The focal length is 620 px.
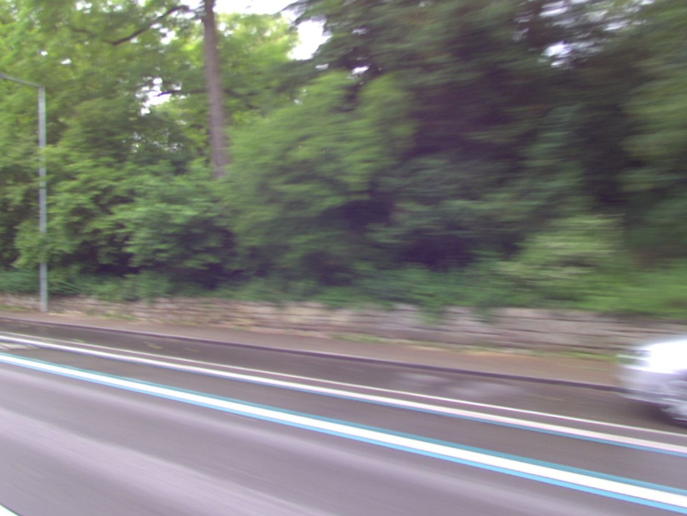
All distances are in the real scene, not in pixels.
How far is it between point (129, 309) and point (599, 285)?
45.6 ft

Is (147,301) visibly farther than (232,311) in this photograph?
Yes

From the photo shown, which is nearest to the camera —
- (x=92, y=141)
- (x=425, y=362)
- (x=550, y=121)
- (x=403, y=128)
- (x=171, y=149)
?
(x=425, y=362)

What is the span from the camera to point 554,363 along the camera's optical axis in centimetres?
1100

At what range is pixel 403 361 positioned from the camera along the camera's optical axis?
1119cm

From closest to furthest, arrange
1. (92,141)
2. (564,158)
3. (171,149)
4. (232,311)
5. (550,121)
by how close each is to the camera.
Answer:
1. (564,158)
2. (550,121)
3. (232,311)
4. (92,141)
5. (171,149)

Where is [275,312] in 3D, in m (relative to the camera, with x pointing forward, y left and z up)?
(15.45, 1.73, -1.34)

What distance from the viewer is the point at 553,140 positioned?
474 inches

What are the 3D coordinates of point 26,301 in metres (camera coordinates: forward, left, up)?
(23.42, 12.52, -1.65)

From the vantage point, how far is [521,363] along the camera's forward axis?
11042 millimetres

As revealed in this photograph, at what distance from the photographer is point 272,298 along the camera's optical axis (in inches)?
617

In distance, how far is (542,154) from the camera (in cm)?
1257

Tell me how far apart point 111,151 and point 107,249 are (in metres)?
4.42

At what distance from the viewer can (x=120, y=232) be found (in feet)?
65.2

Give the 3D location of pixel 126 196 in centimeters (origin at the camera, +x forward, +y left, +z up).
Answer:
(1974, 712, 194)

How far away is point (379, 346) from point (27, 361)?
6.99m

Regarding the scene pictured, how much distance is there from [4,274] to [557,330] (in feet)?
78.9

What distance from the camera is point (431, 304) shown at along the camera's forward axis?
13.0 m

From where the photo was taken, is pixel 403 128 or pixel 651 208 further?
pixel 651 208

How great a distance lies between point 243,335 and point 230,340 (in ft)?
4.89

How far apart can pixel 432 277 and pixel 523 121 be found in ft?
11.8

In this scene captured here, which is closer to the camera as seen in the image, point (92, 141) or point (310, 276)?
point (310, 276)

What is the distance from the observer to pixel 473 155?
48.2 ft
